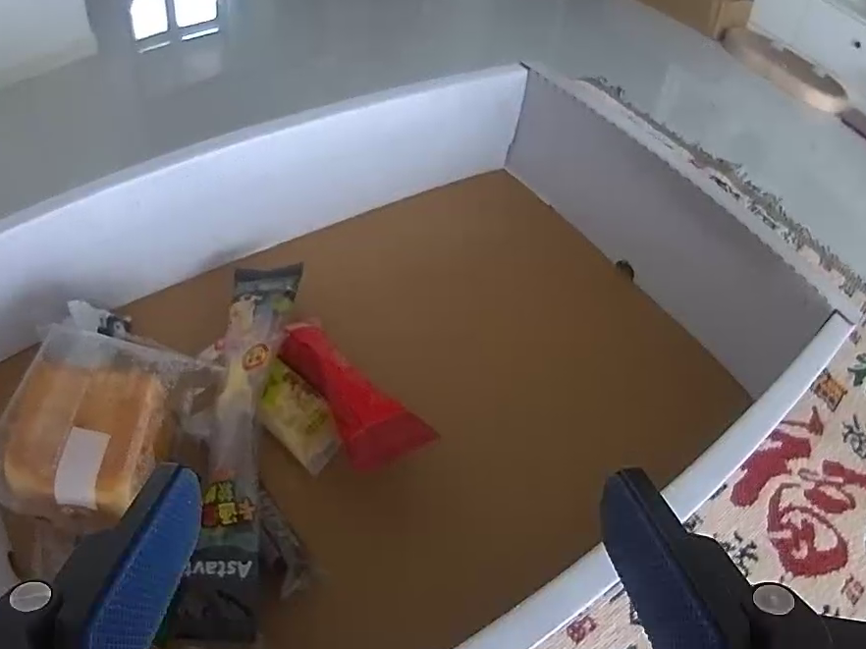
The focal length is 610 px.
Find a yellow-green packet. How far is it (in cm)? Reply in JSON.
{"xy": [296, 412], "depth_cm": 31.2}
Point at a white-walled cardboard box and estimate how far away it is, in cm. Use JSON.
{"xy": [207, 172], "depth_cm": 33.7}
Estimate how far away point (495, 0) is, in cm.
222.1
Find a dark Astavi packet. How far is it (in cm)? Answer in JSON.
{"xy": [227, 545], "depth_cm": 24.0}
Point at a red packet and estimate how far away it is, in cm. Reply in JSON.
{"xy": [354, 398], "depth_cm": 29.1}
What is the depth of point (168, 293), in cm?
37.7
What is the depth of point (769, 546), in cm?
29.1
